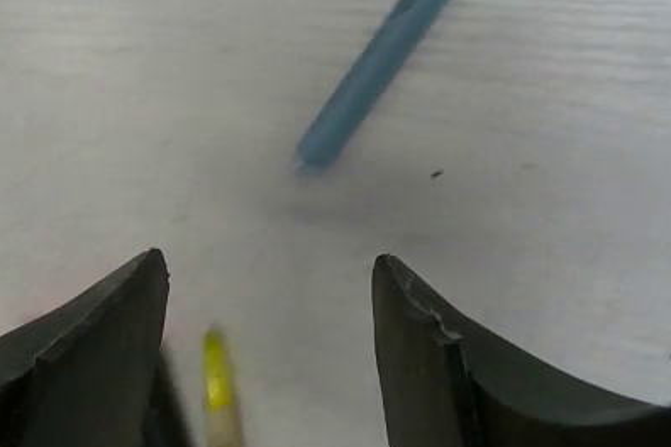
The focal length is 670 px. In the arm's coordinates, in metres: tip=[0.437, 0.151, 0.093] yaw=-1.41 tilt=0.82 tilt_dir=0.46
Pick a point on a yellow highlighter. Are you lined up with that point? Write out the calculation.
Yellow highlighter: at (221, 400)
Spot straight below the gripper: (344, 222)
Gap right in the picture: about -0.042 m
Gap up in the picture: about -0.065 m
Picture right, in the arm's axes = (cos(yaw), sin(yaw)) = (cos(-1.41), sin(-1.41)) = (0.160, -0.987)
Picture up, in the arm's axes = (-sin(yaw), cos(yaw)) = (0.987, 0.160)
Move = gap right * picture right + gap up * picture up = -0.042 * (0.160, -0.987) + (-0.065) * (0.987, 0.160) = (-0.071, 0.031) m
Target = tip + move = (0.437, 0.151) + (-0.071, 0.031) = (0.366, 0.182) m
Distance to move = sqrt((-0.071)^2 + 0.031^2) = 0.077 m
Lined up (within 0.02 m)? 0.077 >= 0.02, so no
